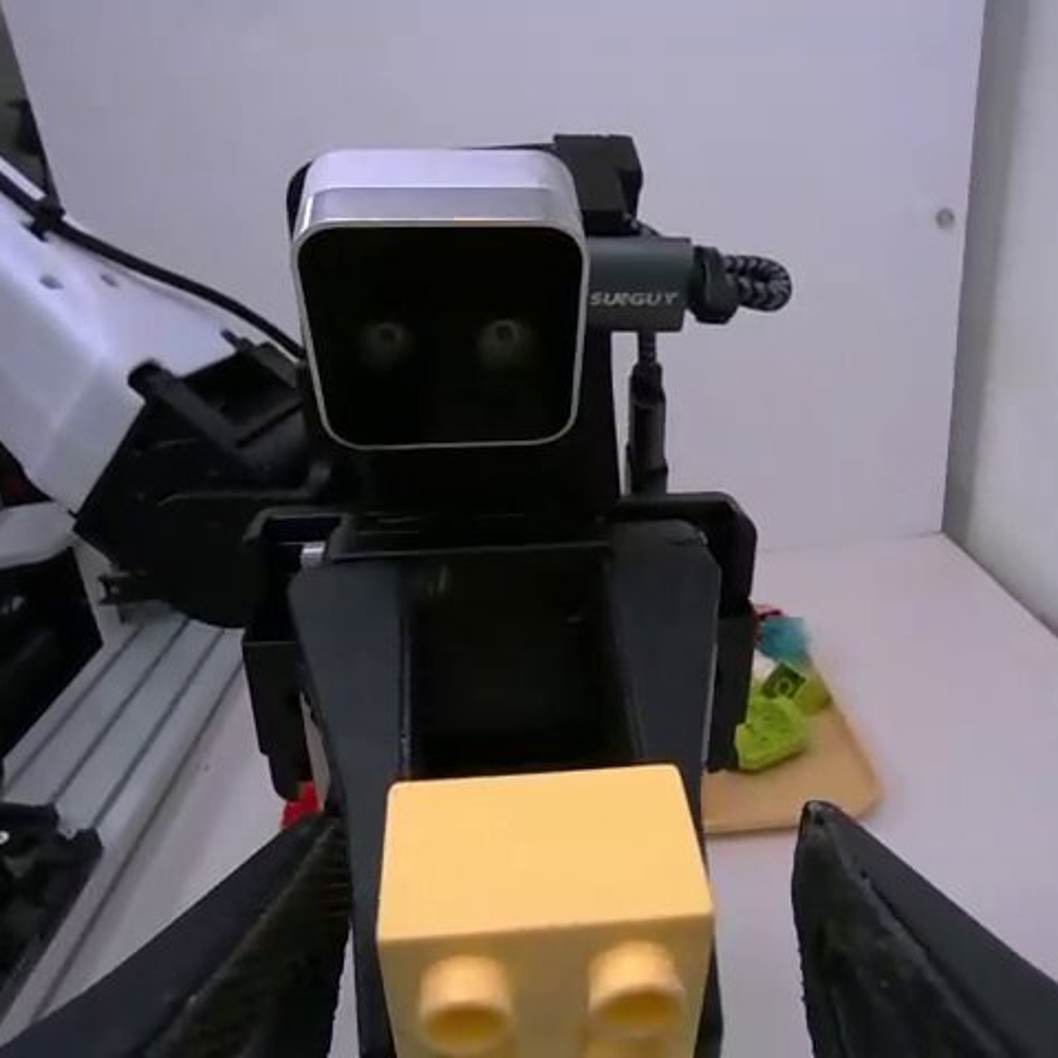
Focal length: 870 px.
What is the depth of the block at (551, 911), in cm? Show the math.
Physical size ~ 3.0 cm
Opposite edges: (380, 911), (713, 911)
Size in the image = 713 - 380 = 333 px
Depth = focal length * physical size / size in the image = 870 * 3.0 / 333 = 7.8 cm
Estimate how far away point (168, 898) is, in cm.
51.2
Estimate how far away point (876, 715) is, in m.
0.615
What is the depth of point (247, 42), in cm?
67.1
